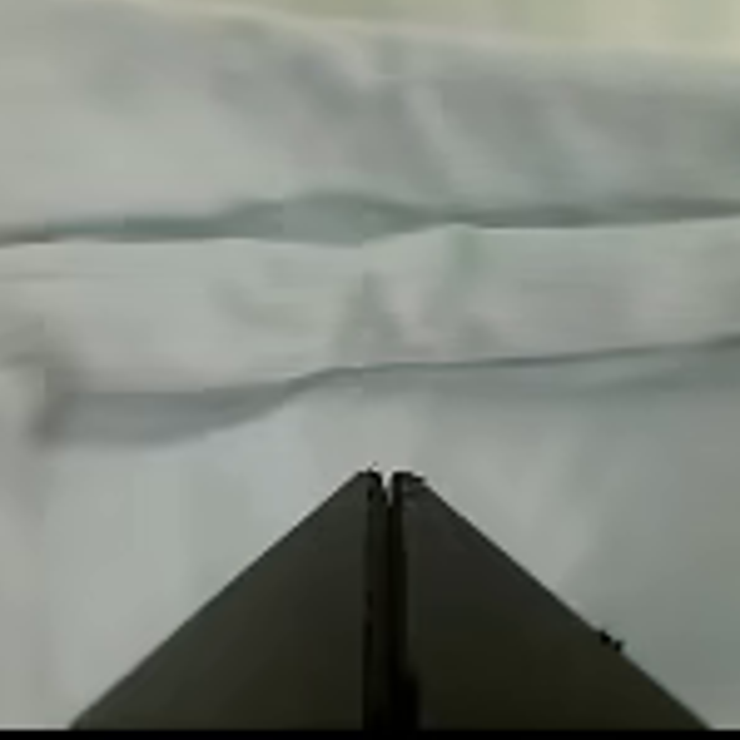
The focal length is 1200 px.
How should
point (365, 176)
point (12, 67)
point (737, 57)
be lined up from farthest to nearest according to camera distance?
point (737, 57) → point (365, 176) → point (12, 67)

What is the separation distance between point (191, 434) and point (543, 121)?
14.3 cm

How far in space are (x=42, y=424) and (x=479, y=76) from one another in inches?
6.12

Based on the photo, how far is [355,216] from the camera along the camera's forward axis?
31.3cm

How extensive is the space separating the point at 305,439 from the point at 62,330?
72 millimetres

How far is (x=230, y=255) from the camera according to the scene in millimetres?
287

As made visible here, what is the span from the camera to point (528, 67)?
13.43 inches

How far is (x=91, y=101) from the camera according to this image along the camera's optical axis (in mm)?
261

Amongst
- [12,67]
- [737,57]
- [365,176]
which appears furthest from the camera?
[737,57]

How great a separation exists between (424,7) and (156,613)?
0.17 m

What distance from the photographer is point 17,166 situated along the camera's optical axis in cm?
25.1

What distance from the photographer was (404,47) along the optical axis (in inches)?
12.42

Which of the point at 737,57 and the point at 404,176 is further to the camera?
the point at 737,57

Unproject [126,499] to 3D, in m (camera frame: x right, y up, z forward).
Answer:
(-0.055, -0.029, 0.272)

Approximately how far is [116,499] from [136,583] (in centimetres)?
2.1

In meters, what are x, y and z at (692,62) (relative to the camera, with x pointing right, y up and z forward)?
(0.107, 0.102, 0.389)

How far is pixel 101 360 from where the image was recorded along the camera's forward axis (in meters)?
0.27

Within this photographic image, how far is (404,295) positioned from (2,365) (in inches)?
4.38

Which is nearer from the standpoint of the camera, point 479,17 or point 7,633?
point 7,633

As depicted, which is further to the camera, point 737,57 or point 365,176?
point 737,57

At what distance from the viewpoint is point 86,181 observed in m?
0.26

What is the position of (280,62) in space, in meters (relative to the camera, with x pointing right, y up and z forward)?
(-0.022, 0.076, 0.292)

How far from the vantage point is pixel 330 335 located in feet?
1.00
